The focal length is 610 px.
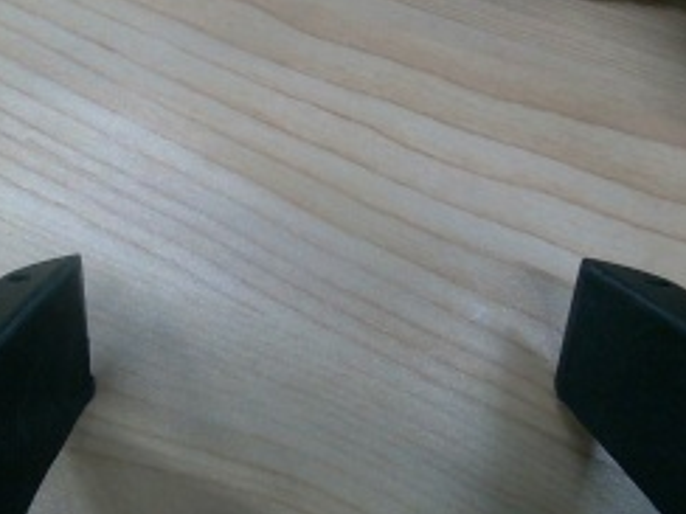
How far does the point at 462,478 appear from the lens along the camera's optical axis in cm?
9.9

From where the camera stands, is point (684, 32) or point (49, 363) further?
point (684, 32)

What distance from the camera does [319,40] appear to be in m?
0.141

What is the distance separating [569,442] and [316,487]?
42 mm

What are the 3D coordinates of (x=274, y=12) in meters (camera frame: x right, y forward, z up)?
(-0.017, 0.144, 0.058)

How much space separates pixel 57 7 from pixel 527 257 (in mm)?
120

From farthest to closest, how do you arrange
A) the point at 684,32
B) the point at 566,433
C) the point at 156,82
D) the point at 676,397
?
1. the point at 684,32
2. the point at 156,82
3. the point at 566,433
4. the point at 676,397

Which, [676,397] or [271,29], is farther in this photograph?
[271,29]

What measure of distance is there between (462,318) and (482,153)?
1.48 inches

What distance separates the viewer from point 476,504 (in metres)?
0.098

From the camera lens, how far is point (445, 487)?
9.8 centimetres

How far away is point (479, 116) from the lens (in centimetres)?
13.5

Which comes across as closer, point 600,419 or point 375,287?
point 600,419

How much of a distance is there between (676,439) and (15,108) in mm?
130

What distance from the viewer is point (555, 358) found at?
0.363 ft

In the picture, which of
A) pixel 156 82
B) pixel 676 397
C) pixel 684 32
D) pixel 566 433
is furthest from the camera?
pixel 684 32

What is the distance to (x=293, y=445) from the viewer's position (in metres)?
0.099

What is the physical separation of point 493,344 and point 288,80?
2.78 inches

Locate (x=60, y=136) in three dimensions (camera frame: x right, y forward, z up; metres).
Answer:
(-0.059, 0.122, 0.025)

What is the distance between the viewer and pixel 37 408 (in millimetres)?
71

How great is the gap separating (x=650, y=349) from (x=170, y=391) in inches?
2.77

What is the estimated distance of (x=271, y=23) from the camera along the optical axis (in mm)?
143

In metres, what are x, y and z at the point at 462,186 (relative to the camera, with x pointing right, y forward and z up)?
(0.023, 0.126, 0.014)
